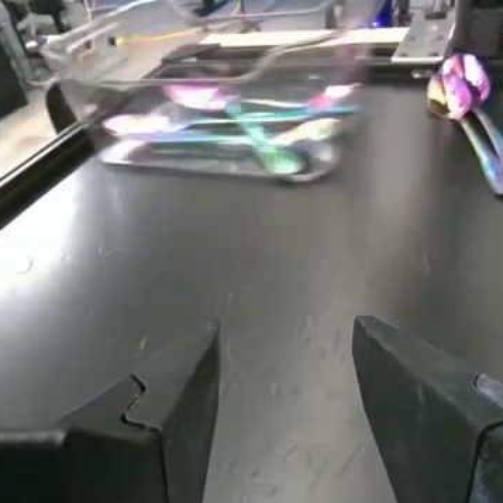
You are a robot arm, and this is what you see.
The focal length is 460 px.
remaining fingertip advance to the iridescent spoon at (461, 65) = 329 mm
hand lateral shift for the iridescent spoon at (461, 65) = right: 175 mm
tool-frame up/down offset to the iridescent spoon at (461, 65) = up: 78 mm
